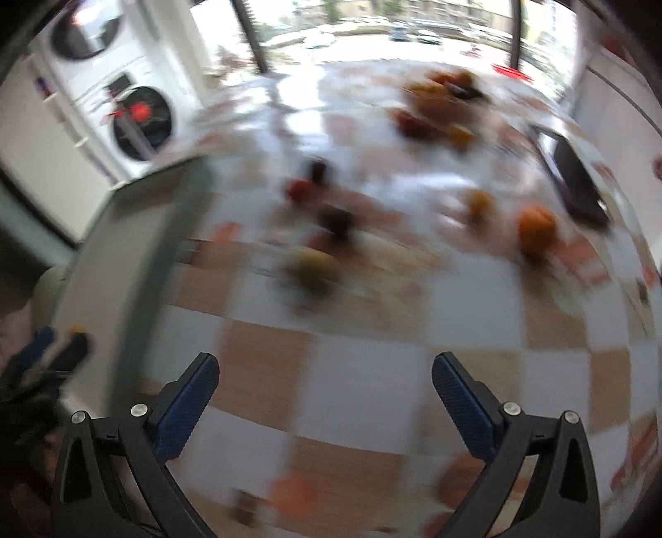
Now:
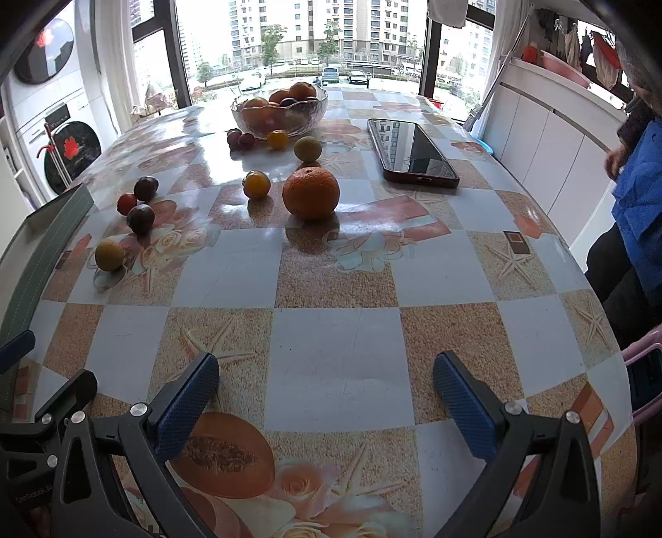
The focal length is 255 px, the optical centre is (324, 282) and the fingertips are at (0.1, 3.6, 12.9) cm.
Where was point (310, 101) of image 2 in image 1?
[480, 95]
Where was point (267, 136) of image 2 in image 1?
[446, 129]
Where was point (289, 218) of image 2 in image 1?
[510, 248]
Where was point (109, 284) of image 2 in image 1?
[307, 303]
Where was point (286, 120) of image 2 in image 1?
[462, 114]
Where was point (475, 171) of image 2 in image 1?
[616, 208]
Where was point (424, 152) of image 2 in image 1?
[583, 181]
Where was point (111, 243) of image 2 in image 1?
[313, 250]
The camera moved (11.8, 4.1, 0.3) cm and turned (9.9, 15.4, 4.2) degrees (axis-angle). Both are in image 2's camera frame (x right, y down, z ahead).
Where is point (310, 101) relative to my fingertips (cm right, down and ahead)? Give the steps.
Same point in image 1: (480, 95)
Lens distortion: too large to triangulate
Estimated depth ≈ 23.3 cm
Right of the camera ≈ -1.5 cm
Down from the camera ≈ -20.3 cm
Offset = (right, down, depth) − fingertips = (-1.5, -20.3, 23.3) − (0.1, 3.6, 12.9) = (-1.6, -23.9, 10.4) cm
Would the fingertips close on that exact spot? no
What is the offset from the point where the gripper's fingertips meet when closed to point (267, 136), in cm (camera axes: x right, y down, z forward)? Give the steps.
Same point in image 1: (446, 129)
Lens distortion: too large to triangulate
Estimated depth ≈ 25.8 cm
Right of the camera ≈ -6.7 cm
Down from the camera ≈ -17.1 cm
Offset = (right, down, depth) − fingertips = (-6.7, -17.1, 25.8) − (0.1, 3.6, 12.9) = (-6.8, -20.7, 12.9) cm
Would the fingertips close on that exact spot? no
